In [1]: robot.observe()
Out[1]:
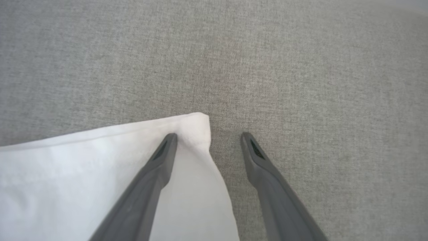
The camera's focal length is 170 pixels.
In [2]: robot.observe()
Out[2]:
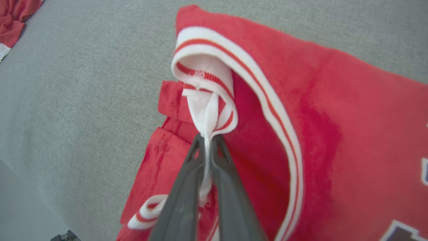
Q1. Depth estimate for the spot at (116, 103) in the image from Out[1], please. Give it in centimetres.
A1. 12.1 centimeters

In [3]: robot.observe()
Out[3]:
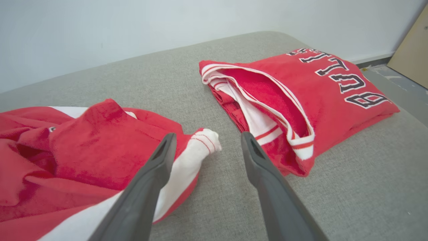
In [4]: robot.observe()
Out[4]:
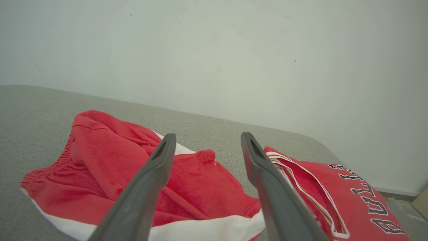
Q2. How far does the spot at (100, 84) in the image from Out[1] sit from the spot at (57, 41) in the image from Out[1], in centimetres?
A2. 5.3 centimeters

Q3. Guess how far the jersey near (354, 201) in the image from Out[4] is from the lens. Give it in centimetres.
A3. 24.7 centimeters

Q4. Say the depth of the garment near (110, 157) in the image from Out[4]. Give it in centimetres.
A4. 20.0 centimeters

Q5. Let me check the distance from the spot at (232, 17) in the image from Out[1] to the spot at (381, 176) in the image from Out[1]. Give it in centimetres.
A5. 17.0 centimeters

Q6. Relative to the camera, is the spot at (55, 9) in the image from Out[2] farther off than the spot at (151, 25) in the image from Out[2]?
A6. Yes

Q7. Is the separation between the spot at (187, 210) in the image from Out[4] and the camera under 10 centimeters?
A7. No

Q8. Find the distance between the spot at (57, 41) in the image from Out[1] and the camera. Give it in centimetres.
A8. 12.4 centimeters

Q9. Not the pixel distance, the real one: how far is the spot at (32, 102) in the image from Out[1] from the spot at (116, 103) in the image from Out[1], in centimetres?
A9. 6.7 centimeters

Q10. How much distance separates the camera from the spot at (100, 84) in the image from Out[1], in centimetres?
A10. 12.2 centimeters

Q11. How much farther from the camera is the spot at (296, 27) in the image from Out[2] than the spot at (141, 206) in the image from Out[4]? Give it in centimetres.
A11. 7.5 centimeters

